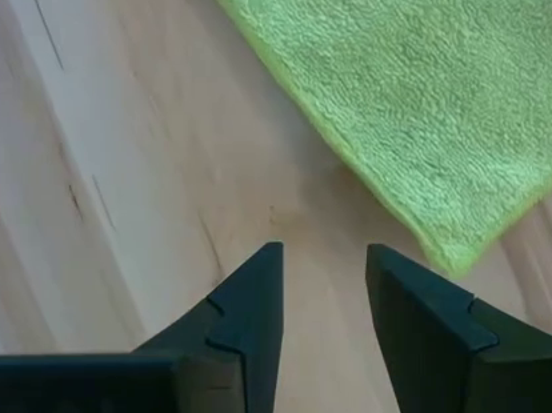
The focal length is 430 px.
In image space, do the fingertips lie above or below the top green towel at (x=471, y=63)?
below
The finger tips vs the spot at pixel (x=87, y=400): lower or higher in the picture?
higher
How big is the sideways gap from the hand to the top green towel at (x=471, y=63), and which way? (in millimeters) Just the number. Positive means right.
+64
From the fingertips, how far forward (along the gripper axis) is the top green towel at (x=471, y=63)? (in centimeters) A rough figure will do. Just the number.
9
